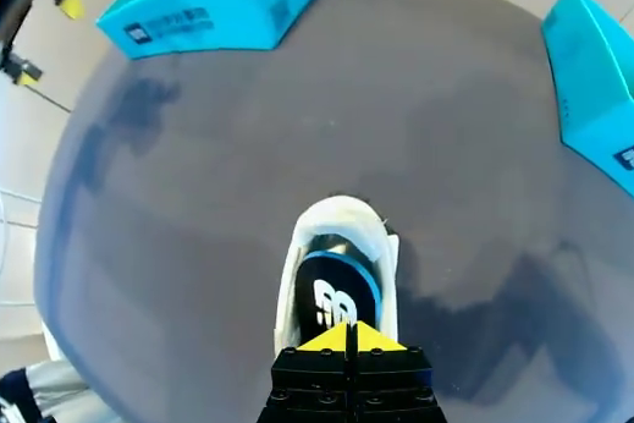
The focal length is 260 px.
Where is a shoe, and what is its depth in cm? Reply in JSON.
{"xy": [342, 254], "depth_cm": 13.1}
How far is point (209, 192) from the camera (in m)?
0.248
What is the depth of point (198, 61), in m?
0.271
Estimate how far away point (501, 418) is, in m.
0.216
